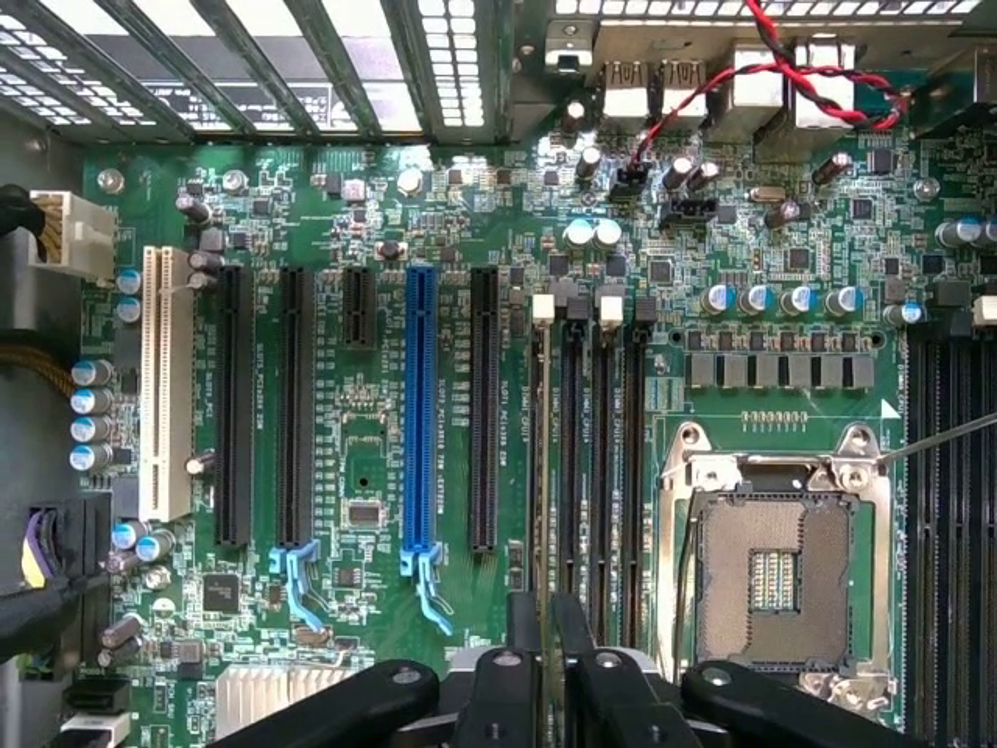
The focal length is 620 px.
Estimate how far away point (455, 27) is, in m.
0.14
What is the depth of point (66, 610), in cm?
15.3
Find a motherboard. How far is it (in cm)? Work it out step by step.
Pixel: (424, 382)
Endpoints: (79, 447), (905, 423)
Size in the image = √((905 - 79)² + (447 - 423)²) = 826 px
Real size ≈ 27.0 cm
Distance from the camera = focal length · real size / size in the image = 620 · 27.0 / 826 = 20.3 cm
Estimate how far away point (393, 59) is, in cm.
15.8
